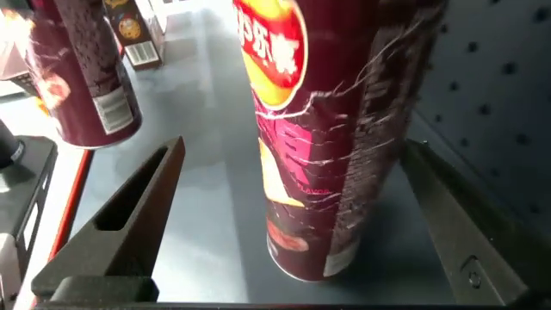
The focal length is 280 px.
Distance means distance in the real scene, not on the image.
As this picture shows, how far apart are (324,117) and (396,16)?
3.2cm

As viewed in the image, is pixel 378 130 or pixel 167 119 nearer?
pixel 378 130

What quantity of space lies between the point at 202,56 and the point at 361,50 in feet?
1.291

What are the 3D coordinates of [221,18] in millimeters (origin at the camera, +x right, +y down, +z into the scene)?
(-94, -246, 508)

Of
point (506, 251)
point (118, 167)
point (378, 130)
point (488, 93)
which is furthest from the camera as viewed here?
point (118, 167)

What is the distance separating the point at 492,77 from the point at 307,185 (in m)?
0.131

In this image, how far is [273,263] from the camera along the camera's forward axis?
8.27 inches

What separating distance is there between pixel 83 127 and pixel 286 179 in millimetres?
179

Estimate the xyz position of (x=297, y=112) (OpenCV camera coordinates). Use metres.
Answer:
(0.007, -0.013, 0.086)

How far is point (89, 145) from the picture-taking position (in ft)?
0.728

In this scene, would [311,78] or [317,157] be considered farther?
[317,157]

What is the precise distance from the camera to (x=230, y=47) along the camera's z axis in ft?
1.407

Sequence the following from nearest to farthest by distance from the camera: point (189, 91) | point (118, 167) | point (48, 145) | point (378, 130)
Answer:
point (378, 130) → point (118, 167) → point (189, 91) → point (48, 145)

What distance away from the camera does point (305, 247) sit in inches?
5.85

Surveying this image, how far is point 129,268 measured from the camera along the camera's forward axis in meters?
0.075

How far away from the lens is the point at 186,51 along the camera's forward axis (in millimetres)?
437

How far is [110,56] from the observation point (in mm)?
195

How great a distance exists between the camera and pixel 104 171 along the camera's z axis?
0.279 metres

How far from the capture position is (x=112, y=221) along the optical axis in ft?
0.266

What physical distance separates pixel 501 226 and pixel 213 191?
8.44 inches

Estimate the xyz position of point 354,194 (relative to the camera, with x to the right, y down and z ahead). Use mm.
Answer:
(32, 16, 114)

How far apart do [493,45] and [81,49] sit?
0.242 metres

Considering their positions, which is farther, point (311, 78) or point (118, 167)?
point (118, 167)
